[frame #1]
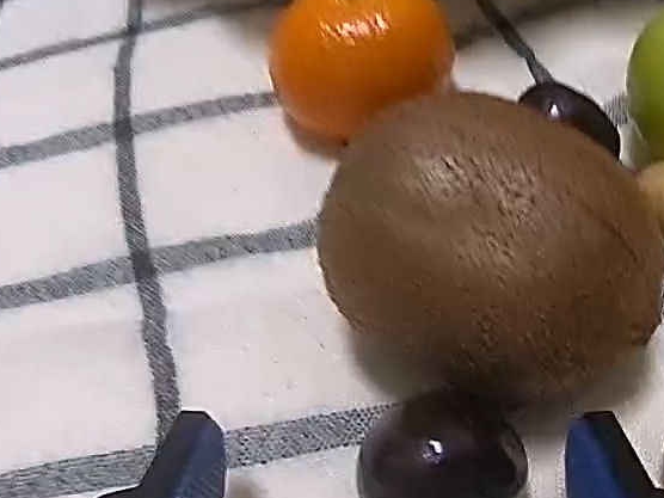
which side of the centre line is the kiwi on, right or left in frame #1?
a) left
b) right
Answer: b
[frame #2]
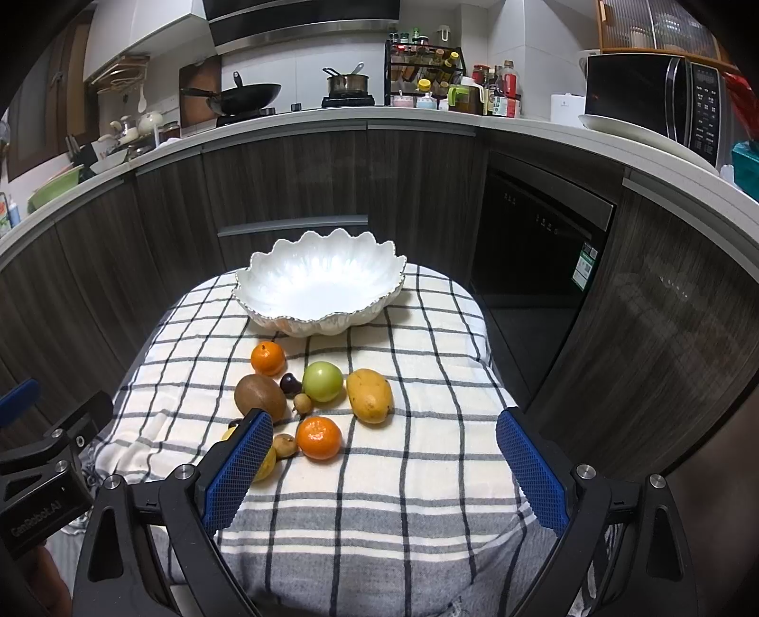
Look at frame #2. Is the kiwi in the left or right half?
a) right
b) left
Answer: b
